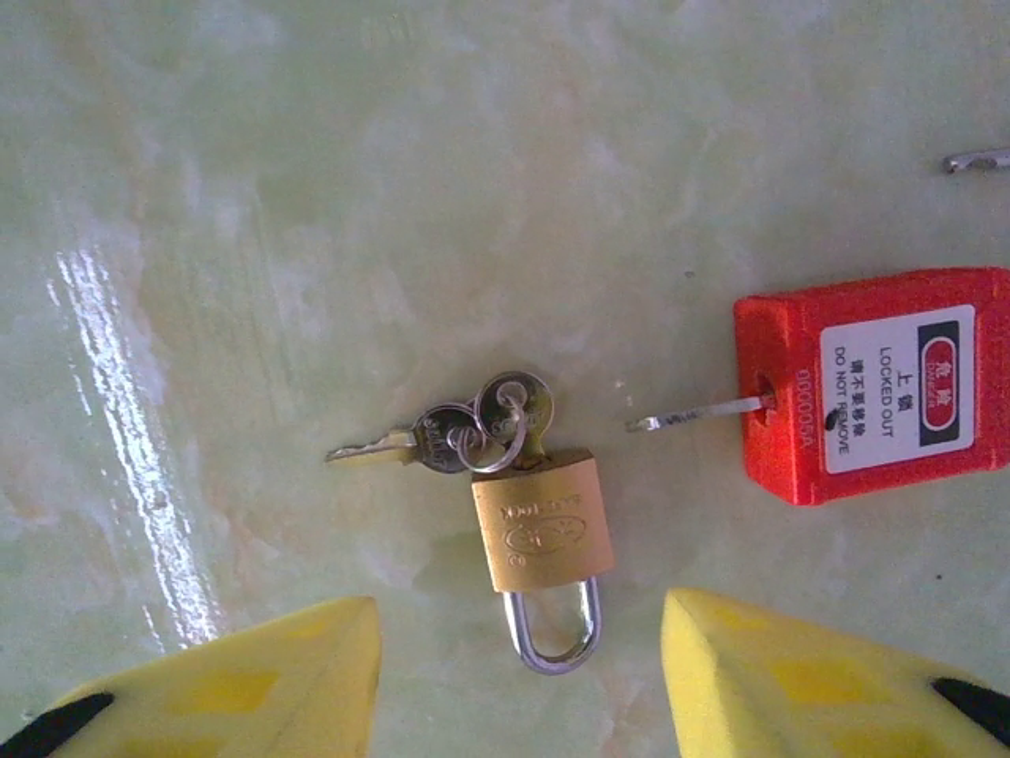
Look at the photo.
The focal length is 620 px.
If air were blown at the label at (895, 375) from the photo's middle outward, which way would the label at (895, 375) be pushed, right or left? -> Right.
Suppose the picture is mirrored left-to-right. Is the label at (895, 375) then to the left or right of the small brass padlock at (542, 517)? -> Left.
